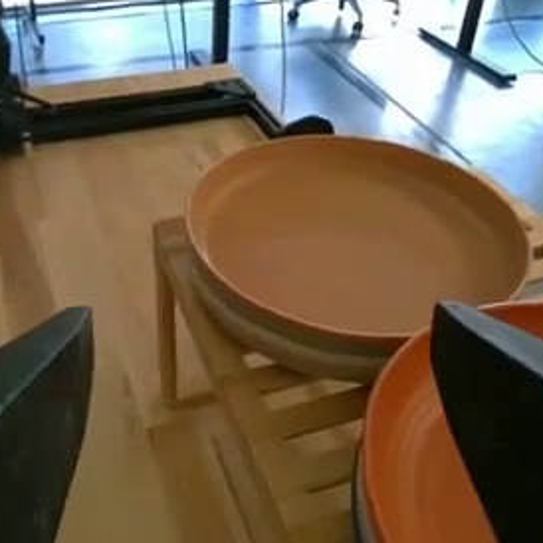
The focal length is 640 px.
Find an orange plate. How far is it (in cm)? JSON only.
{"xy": [347, 230], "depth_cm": 38.2}
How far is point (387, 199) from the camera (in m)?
0.409
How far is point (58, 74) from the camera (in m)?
3.038
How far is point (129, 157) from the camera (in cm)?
82.3
